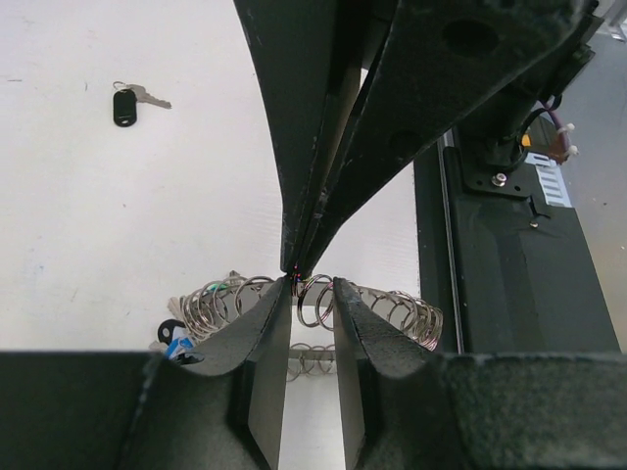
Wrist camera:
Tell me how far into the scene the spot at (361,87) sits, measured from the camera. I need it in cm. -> 9.2 centimetres
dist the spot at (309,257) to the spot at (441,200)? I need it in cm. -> 28.3 centimetres
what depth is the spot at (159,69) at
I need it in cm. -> 41.9 centimetres
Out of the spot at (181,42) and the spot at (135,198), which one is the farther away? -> the spot at (181,42)
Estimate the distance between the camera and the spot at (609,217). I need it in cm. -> 39.0 centimetres
